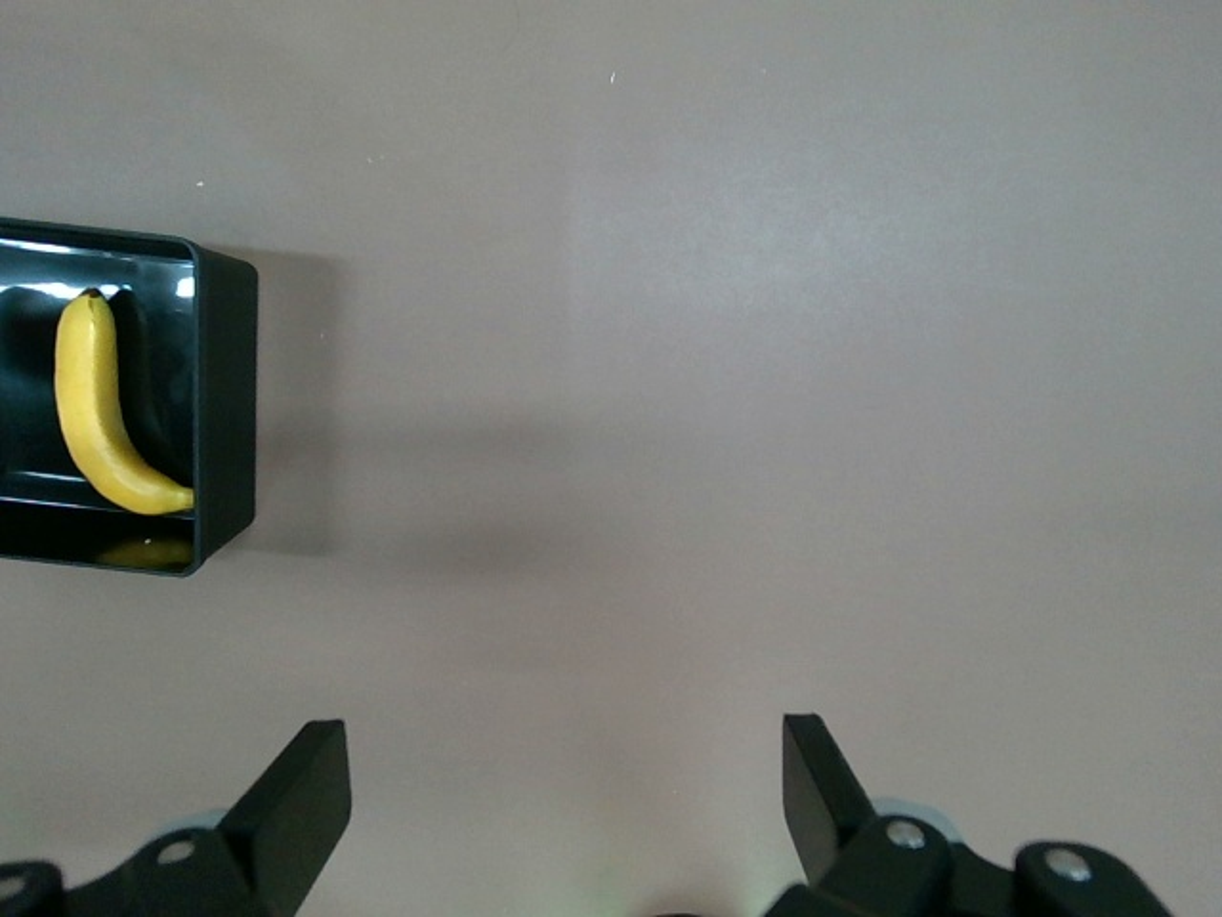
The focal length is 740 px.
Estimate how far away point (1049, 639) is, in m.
0.626
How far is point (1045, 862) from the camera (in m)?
0.096
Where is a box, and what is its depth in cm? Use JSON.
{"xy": [205, 295], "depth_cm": 50.1}
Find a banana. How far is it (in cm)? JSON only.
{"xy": [104, 453], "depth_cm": 56.9}
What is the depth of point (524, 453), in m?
0.611
